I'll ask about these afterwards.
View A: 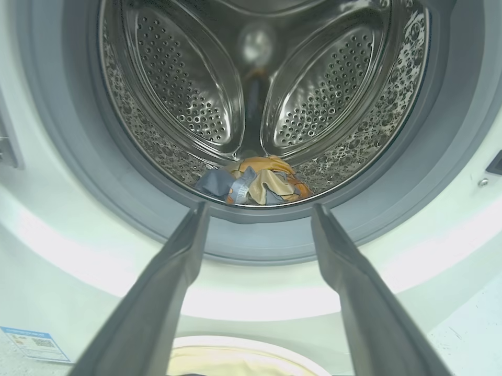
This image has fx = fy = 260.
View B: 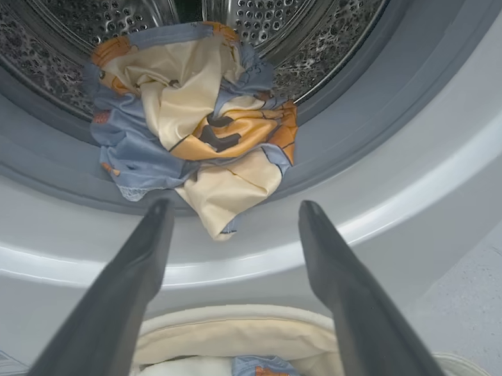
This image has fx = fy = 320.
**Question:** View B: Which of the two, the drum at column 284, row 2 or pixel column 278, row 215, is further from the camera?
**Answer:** It's the drum at column 284, row 2.

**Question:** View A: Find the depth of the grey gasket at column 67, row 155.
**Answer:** Roughly 19.8cm.

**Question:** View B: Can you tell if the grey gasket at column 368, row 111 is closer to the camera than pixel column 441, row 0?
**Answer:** no

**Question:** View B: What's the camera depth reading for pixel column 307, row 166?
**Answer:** Roughly 23.1cm.

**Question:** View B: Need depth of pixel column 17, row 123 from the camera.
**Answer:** It's 18.7cm away.

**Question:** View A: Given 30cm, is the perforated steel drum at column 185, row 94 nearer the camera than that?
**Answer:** no

